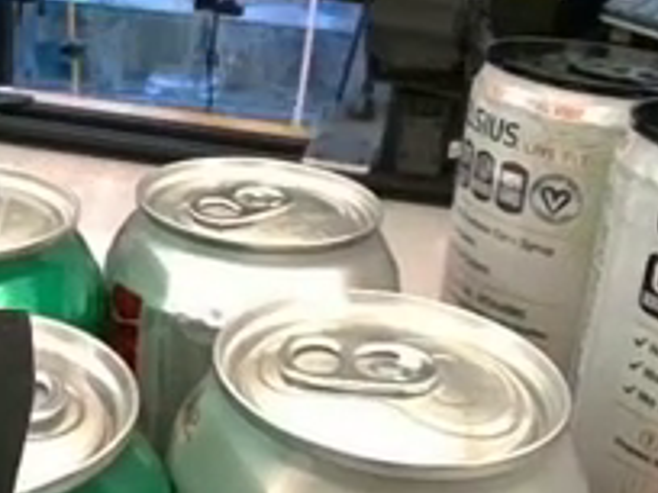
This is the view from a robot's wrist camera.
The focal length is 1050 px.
For the spot at pixel (20, 69) and the spot at pixel (362, 172), how much farther from the camera is the first?
Options: 163.1 centimetres | 107.9 centimetres
-> 163.1 centimetres
I need to know if the spot at pixel (585, 201) is closer than 40 centimetres to the camera.
Options: No | Yes
-> Yes
The spot at pixel (85, 388) and the spot at pixel (111, 323): which one is nearer to the camera?
Options: the spot at pixel (111, 323) | the spot at pixel (85, 388)
-> the spot at pixel (85, 388)
how far away is the spot at pixel (408, 478) from the camera in this shot
Options: 14.6 centimetres | 8.8 centimetres
-> 14.6 centimetres
